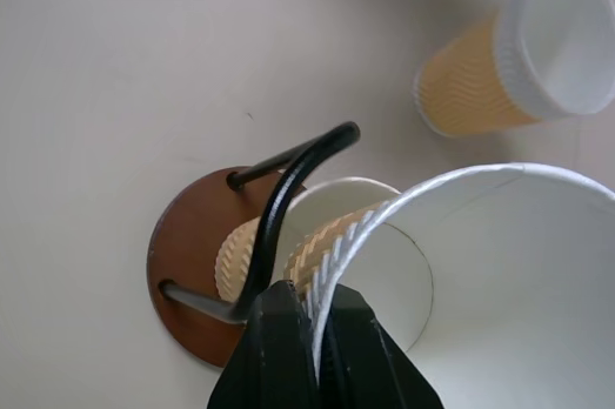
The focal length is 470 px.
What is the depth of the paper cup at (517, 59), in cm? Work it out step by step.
Actual size ≈ 6.3 cm
Opposite edges: (486, 19), (562, 117)
Size in the image = √((562 − 486)² + (117 − 19)²) = 124 px
Depth = focal length × actual size / size in the image = 470 × 6.3 / 124 = 23.9 cm
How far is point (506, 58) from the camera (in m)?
0.23
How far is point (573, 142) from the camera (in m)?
0.36
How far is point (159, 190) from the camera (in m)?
0.24
